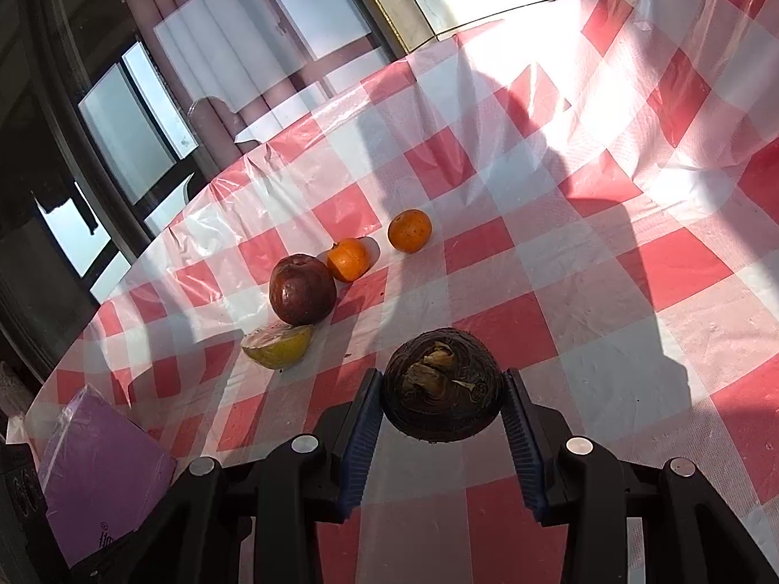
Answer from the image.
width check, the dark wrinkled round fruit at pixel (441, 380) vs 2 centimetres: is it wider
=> Yep.
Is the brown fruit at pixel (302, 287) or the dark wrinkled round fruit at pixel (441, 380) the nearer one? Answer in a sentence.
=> Between the brown fruit at pixel (302, 287) and the dark wrinkled round fruit at pixel (441, 380), the one that comes first in depth is the dark wrinkled round fruit.
